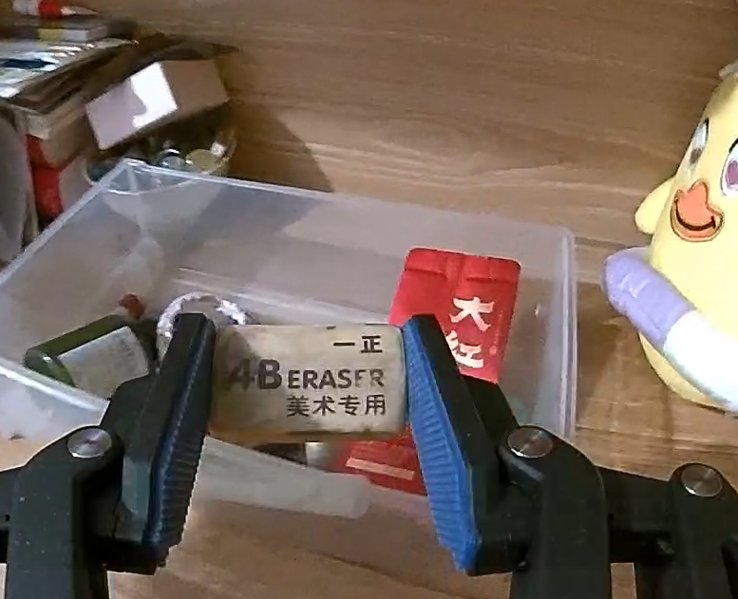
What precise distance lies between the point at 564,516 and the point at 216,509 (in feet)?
0.65

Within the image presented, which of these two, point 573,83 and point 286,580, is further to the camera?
point 573,83

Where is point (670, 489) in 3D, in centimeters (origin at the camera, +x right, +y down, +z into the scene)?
(4.5, 3.0, 7.7)

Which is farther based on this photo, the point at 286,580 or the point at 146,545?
the point at 286,580

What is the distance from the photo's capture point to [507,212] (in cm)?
39.5

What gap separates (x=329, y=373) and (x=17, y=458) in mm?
227

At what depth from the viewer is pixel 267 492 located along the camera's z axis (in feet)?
0.67

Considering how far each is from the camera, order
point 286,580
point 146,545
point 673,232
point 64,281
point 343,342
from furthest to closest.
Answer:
1. point 64,281
2. point 673,232
3. point 286,580
4. point 343,342
5. point 146,545

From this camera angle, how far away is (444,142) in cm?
37.6

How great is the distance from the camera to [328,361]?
0.391ft

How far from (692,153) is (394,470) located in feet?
0.69

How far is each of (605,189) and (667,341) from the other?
166mm

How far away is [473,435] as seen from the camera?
8.7 cm

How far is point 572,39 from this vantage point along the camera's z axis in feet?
1.01

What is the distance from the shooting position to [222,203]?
319 mm

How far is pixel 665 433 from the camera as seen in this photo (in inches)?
10.83

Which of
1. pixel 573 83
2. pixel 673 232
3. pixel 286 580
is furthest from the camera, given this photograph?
pixel 573 83

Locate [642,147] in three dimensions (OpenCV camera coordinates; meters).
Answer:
(0.177, -0.088, 0.336)

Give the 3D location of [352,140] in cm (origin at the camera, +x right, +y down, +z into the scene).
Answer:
(-1.0, -10.9, 39.3)

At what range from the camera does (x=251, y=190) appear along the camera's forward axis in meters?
0.31

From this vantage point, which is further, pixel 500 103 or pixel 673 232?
pixel 500 103

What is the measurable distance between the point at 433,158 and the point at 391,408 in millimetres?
295

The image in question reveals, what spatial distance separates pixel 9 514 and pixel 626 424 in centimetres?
28.3
